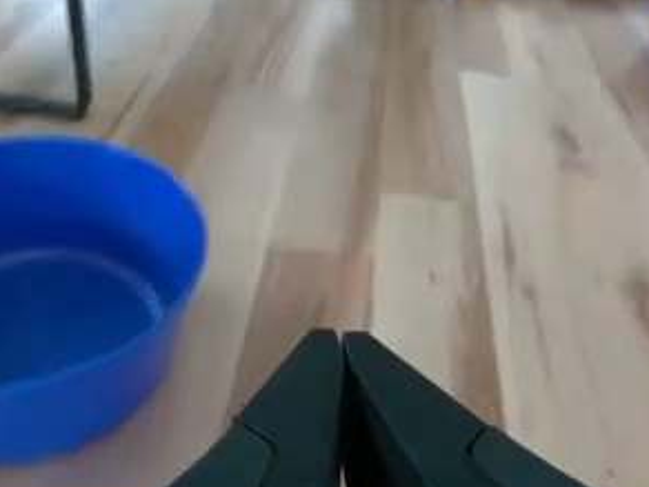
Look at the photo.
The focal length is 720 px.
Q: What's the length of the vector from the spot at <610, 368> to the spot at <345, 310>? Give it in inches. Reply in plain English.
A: Around 3.6 inches.
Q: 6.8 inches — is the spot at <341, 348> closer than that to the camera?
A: Yep.
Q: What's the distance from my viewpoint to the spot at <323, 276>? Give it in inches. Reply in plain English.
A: Somewhere near 10.7 inches.
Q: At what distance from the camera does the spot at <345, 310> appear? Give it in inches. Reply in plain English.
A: It's about 10.2 inches away.
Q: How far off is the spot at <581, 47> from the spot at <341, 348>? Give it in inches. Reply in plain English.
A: Looks like 17.0 inches.
